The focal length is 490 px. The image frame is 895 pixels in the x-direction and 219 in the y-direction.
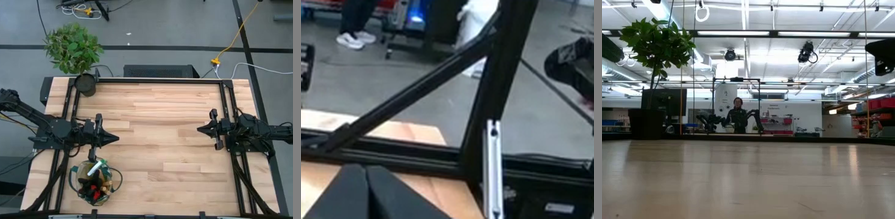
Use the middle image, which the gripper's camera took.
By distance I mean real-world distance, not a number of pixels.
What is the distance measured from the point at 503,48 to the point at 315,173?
1.040 ft

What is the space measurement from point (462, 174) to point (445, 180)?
0.028m

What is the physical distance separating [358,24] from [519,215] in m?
3.730

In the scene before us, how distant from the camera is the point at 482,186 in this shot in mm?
763

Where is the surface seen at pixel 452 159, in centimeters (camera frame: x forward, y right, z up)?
(81.1, 0.3, -8.1)

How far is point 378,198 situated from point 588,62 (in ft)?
3.071

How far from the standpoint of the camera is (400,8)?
14.981ft

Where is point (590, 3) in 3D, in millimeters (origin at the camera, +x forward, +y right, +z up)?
(5876, 1496, 1164)

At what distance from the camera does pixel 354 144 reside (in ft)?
2.480

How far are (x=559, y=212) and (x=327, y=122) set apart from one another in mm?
405

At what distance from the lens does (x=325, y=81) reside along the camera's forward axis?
3.353m

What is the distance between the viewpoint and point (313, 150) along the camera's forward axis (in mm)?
707

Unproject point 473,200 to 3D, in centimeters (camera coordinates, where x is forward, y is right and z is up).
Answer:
(74.4, 3.3, -13.3)

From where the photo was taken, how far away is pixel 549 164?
0.880m

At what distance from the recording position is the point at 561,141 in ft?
11.137

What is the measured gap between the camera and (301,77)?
524 mm

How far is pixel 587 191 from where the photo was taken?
2.776 ft
